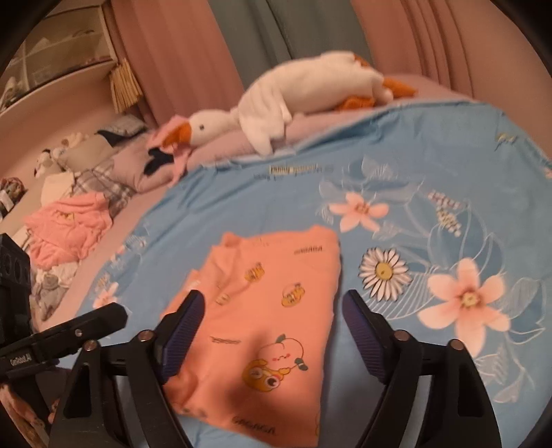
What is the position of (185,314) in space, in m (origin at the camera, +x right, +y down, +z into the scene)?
(-0.041, 0.036, 0.088)

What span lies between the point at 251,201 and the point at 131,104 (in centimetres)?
155.2

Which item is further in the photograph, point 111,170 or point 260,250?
point 111,170

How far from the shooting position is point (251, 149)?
1.888ft

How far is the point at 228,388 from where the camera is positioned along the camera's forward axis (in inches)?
4.95

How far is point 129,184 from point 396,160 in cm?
105.5

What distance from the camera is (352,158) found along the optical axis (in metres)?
0.42

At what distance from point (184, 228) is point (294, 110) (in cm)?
47.2

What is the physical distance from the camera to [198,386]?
132 millimetres

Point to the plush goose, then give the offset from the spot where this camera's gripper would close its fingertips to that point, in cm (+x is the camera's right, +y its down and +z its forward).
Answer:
[276, 102], offset (0.2, -41.5, 38.7)

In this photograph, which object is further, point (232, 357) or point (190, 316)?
point (232, 357)

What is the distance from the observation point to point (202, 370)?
0.15 m

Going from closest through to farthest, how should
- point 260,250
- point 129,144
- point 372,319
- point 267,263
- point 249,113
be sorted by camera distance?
point 372,319 < point 267,263 < point 260,250 < point 249,113 < point 129,144

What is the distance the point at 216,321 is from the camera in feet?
0.64

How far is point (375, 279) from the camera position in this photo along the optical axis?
20.3cm

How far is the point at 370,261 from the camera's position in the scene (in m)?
0.22

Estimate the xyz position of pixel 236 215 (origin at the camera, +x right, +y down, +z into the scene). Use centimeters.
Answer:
(-7.1, -3.9, 38.7)

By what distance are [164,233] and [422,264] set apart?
469 mm

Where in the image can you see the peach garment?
[268, 310]
